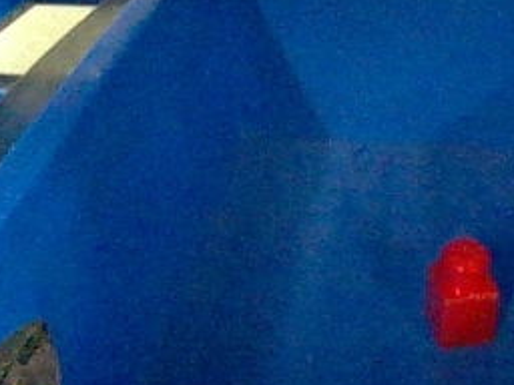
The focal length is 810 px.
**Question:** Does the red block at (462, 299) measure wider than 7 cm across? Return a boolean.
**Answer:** False

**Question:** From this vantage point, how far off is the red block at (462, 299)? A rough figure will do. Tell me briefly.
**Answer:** 43 cm, roughly.

